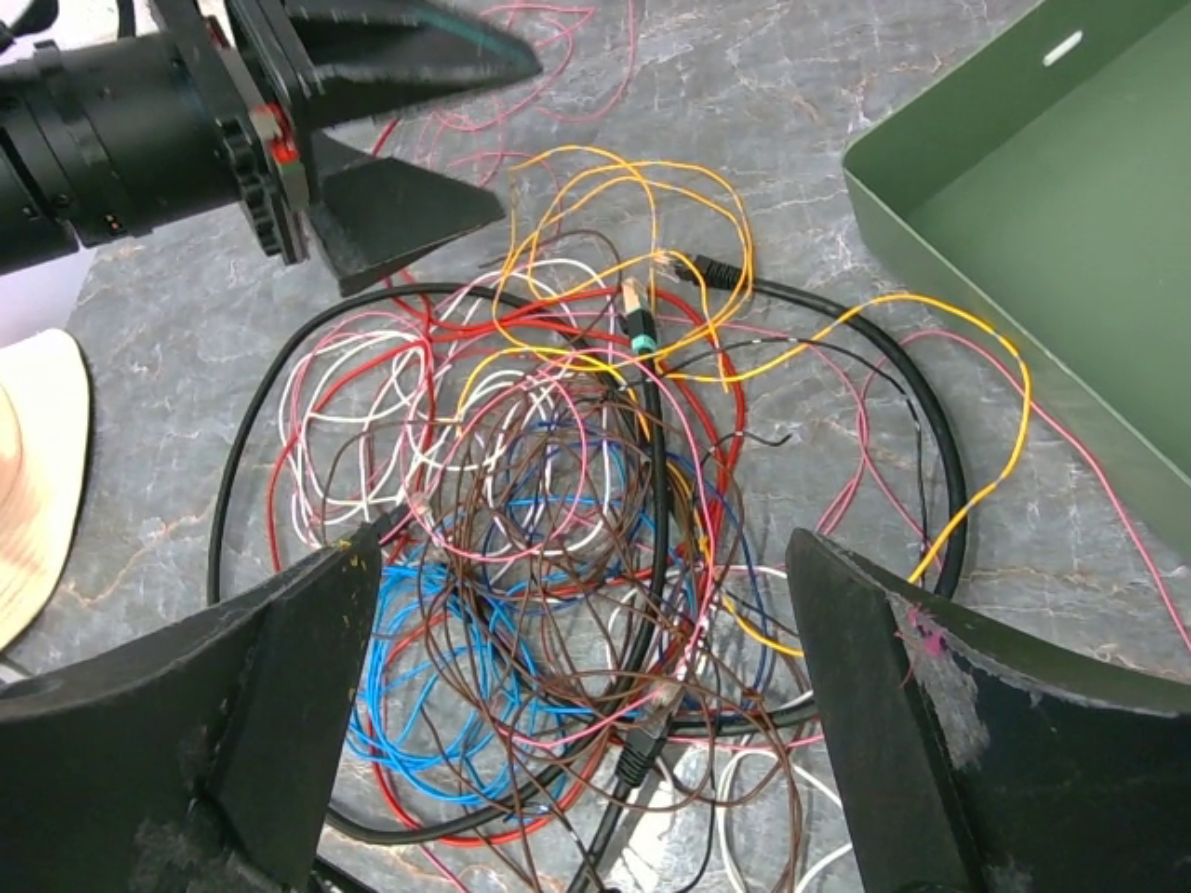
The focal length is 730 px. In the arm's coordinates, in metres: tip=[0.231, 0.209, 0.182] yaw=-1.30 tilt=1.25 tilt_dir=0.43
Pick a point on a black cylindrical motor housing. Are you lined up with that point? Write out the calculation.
Black cylindrical motor housing: at (108, 138)
Spot straight below the gripper: (772, 626)
Error right in the picture ≈ -0.142 m
Error up in the picture ≈ 0.135 m
Picture right, in the arm's axes = (cos(yaw), sin(yaw)) = (cos(-1.30), sin(-1.30)) = (0.267, -0.964)
Picture up, in the arm's axes = (-sin(yaw), cos(yaw)) = (0.964, 0.267)
Move = error right × picture right + error up × picture up = -0.142 × (0.267, -0.964) + 0.135 × (0.964, 0.267) = (0.092, 0.173) m
New position = tip + move = (0.231, 0.209) + (0.092, 0.173) = (0.323, 0.382) m
Distance to move = √(0.092² + 0.173²) = 0.196 m
Lined up (within 0.02 m)? 0.196 ≥ 0.02, so no
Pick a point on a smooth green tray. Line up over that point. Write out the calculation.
Smooth green tray: at (1024, 194)
Spot straight below the gripper: (772, 626)
Error right in the picture ≈ 0.118 m
Error up in the picture ≈ 0.164 m
Picture right, in the arm's axes = (cos(yaw), sin(yaw)) = (cos(-1.30), sin(-1.30)) = (0.267, -0.964)
Picture up, in the arm's axes = (-sin(yaw), cos(yaw)) = (0.964, 0.267)
Move = error right × picture right + error up × picture up = 0.118 × (0.267, -0.964) + 0.164 × (0.964, 0.267) = (0.190, -0.070) m
New position = tip + move = (0.231, 0.209) + (0.190, -0.070) = (0.421, 0.139) m
Distance to move = √(0.190² + (-0.070)²) = 0.202 m
Lined up already (within 0.02 m)? 0.202 ≥ 0.02, so no
